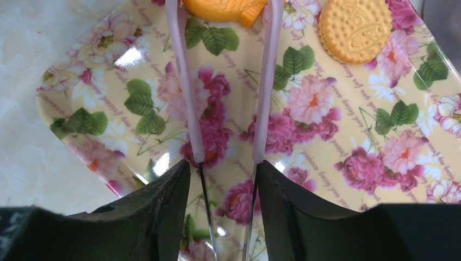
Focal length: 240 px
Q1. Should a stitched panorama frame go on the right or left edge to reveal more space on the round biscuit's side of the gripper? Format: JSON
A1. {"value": "right"}

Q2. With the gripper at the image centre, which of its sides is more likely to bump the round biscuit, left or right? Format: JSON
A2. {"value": "right"}

